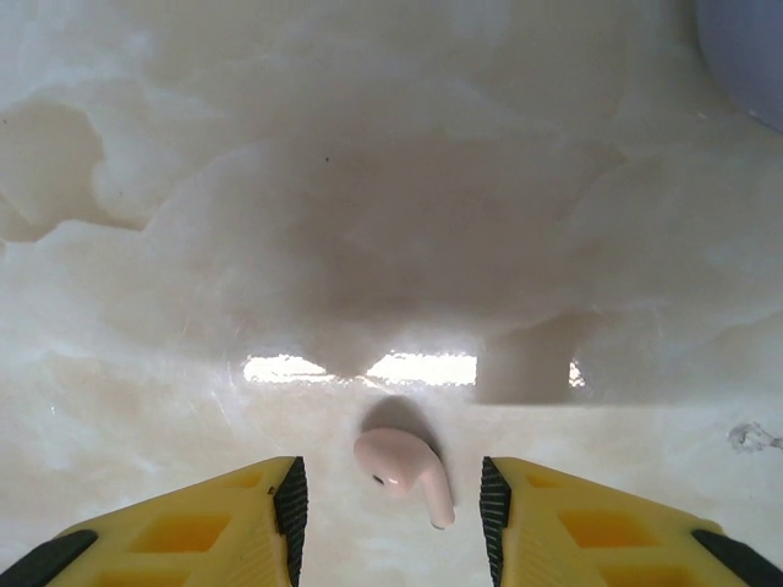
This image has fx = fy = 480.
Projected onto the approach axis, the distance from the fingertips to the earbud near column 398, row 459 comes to 0.014 meters.
